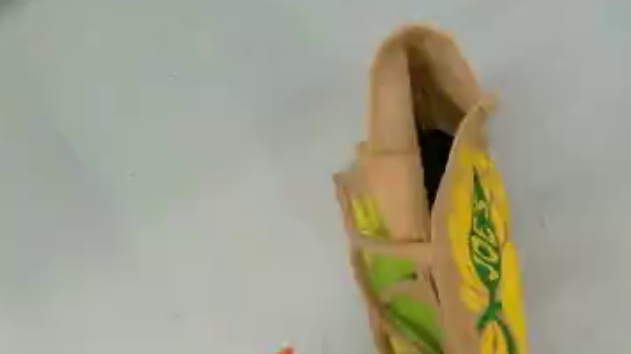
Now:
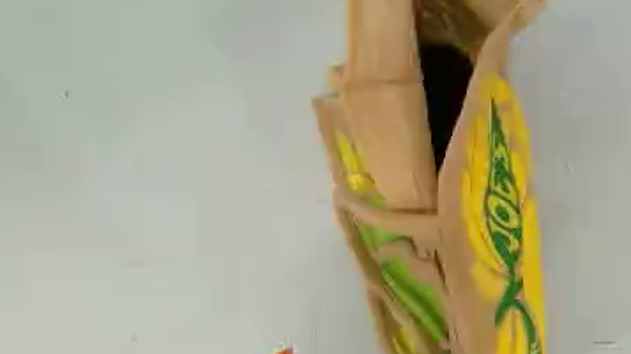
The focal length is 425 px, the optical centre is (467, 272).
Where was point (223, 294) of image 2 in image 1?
[246, 342]
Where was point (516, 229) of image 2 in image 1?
[496, 263]
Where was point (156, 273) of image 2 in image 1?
[189, 324]
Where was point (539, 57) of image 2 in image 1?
[514, 138]
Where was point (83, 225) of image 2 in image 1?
[131, 283]
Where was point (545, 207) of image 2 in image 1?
[526, 257]
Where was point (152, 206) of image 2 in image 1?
[193, 265]
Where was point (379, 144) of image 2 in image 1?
[389, 194]
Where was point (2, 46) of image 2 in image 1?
[82, 138]
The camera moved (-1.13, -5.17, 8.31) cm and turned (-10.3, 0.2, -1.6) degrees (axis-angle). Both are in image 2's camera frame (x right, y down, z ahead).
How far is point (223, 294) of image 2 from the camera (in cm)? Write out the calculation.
Match in image 1: (246, 342)
Lens distortion: small
Corrected for the turn = (246, 342) rotated by (10.3, -0.2, 1.6) degrees = (246, 259)
Parallax in y = 259 - 294 = -35 px
Pixels from centre = 259 - 272 = -13 px
Depth = (focal length * move down - pixels from centre * move ahead) / parallax = (425 * (-5.17) - (-13) * 8.31) / (-35) = (-2197.25 - (-108.03)) / (-35) = -2089.22 / (-35) = 59.7 cm
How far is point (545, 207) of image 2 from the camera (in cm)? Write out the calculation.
Match in image 1: (526, 257)
Lens distortion: small
Corrected for the turn = (526, 257) rotated by (10.3, -0.2, 1.6) degrees = (527, 181)
Parallax in y = 181 - 207 = -26 px
Pixels from centre = 181 - 272 = -91 px
Depth = (focal length * move down - pixels from centre * move ahead) / parallax = (425 * (-5.17) - (-91) * 8.31) / (-26) = (-2197.25 - (-756.21)) / (-26) = -1441.04 / (-26) = 55.4 cm
